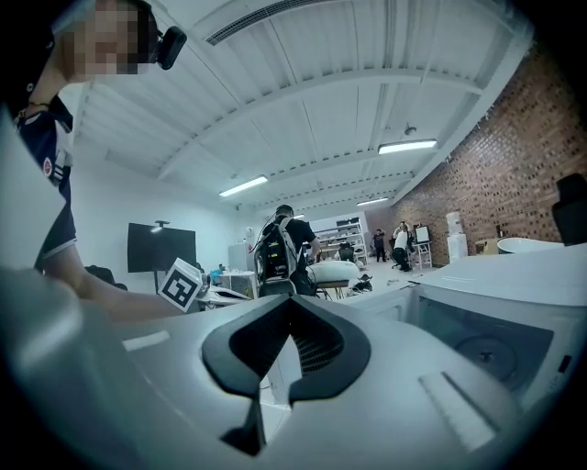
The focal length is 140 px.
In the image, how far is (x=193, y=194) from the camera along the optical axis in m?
3.023

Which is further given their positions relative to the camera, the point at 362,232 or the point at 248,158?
the point at 362,232

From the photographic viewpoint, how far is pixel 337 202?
4112 millimetres

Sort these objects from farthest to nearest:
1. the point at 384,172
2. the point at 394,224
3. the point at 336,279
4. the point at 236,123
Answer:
1. the point at 394,224
2. the point at 384,172
3. the point at 236,123
4. the point at 336,279

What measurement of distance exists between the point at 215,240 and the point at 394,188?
555.9cm

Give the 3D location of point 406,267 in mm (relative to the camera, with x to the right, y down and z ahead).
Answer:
(3351, 1041, 3345)

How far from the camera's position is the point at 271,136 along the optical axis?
2.001 m

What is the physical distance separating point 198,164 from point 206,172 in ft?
0.934

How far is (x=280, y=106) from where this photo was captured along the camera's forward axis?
52.08 inches

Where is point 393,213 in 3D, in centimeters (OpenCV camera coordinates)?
(321.1, -60.4, 386.7)

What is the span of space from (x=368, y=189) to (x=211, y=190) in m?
4.540

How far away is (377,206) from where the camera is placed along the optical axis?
406.6 centimetres

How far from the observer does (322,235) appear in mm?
4212

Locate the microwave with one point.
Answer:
(501, 316)

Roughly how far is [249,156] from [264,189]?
132.4 cm

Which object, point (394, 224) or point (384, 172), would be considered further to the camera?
point (394, 224)

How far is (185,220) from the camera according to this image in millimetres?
2769

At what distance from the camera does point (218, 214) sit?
3.724 meters
